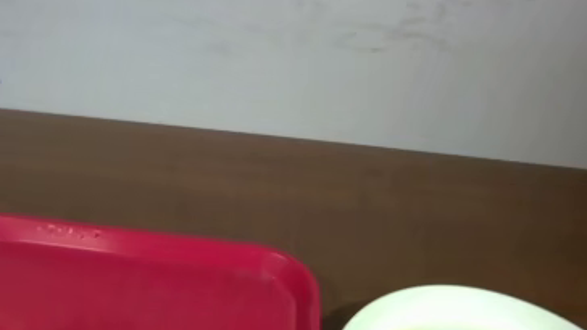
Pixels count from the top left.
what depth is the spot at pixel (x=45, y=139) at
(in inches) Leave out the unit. 21.6
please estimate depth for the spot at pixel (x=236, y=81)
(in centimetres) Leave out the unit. 60.3
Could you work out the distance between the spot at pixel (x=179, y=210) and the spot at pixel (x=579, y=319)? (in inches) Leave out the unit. 12.8
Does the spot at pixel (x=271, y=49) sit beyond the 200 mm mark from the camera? Yes
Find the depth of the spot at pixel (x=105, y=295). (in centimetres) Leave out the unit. 34.5
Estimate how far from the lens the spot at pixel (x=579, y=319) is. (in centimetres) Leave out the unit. 39.6
